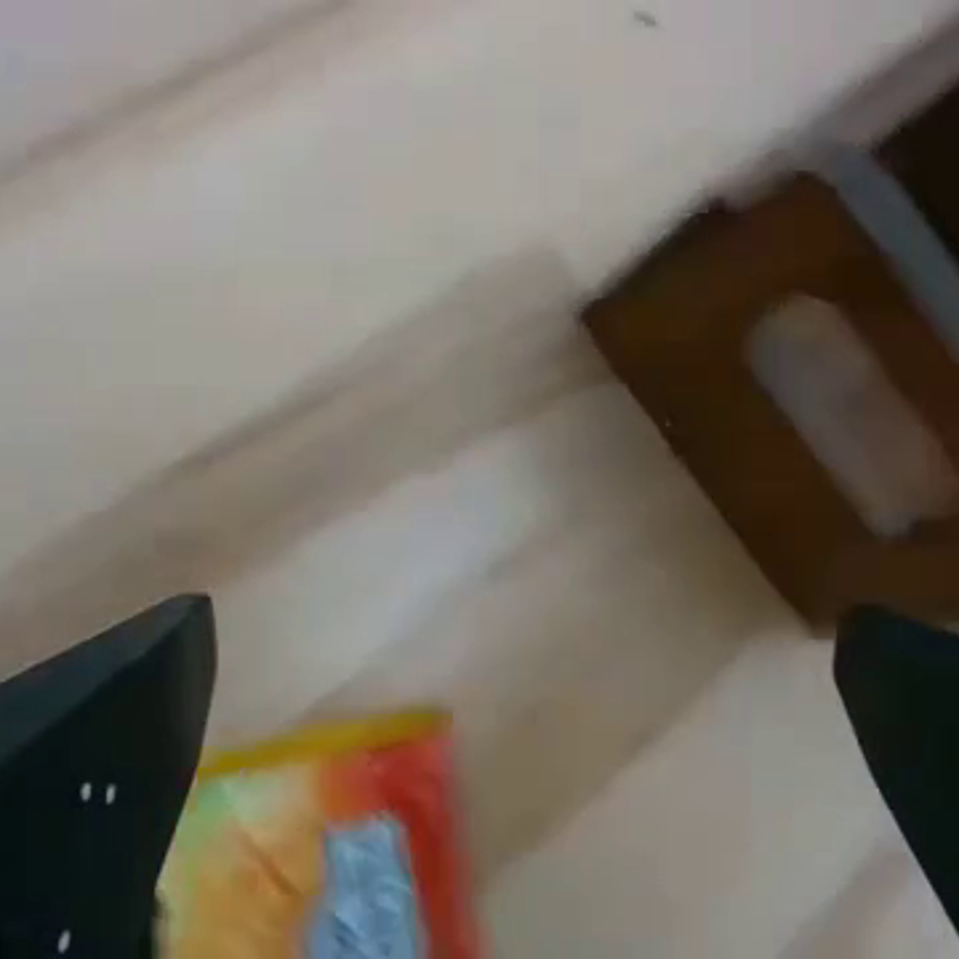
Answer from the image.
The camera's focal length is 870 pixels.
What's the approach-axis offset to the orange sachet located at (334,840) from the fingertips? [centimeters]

Roughly 1.4 cm

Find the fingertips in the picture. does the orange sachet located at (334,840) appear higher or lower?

Lower

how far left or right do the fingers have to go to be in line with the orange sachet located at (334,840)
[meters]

0.031 m left

